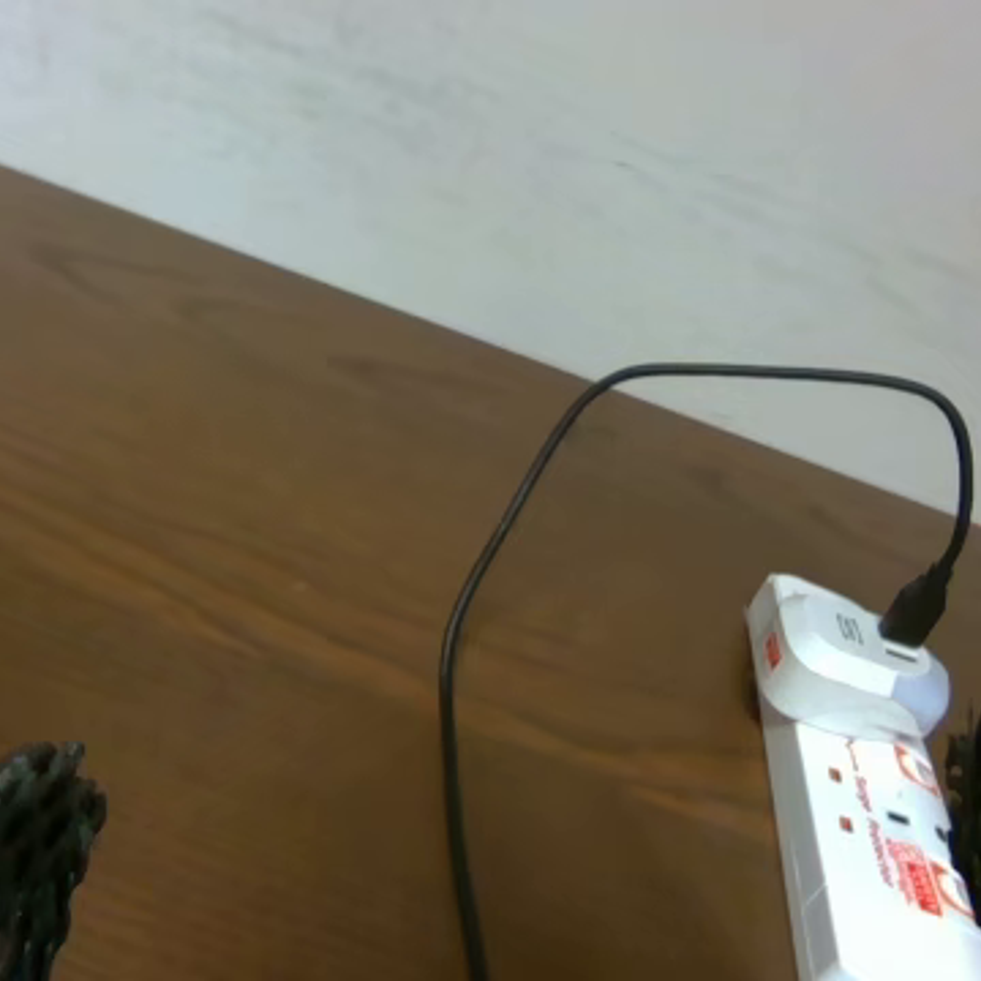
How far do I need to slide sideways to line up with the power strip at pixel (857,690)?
right by 5.3 inches
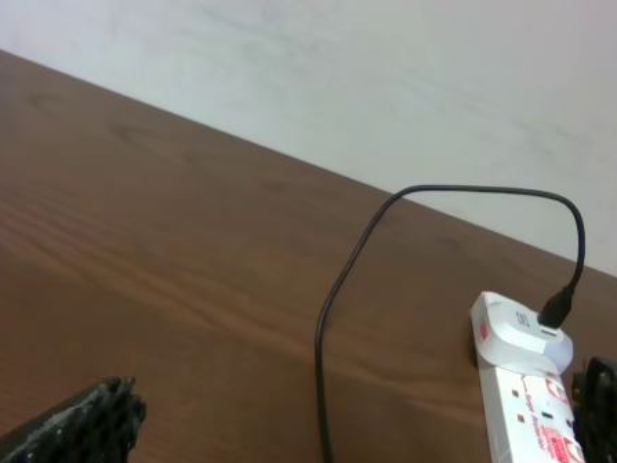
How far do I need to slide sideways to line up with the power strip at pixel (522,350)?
right by 5.2 inches
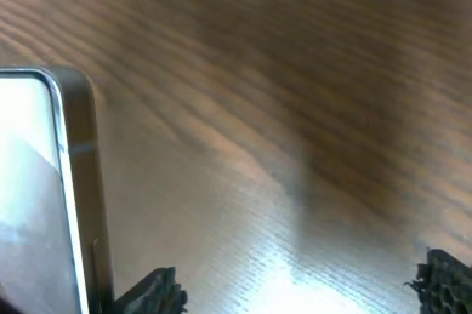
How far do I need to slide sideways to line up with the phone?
left by 2.3 inches
